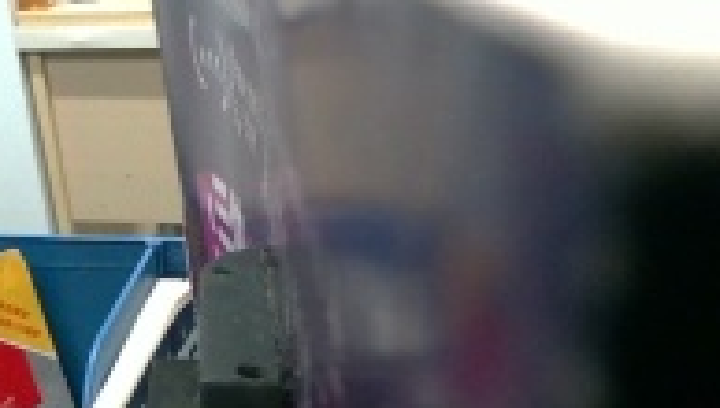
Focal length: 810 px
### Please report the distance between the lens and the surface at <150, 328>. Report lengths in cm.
25.5

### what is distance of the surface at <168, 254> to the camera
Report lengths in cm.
28.9

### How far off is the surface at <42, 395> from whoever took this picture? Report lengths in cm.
29.5

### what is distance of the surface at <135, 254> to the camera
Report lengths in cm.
29.1

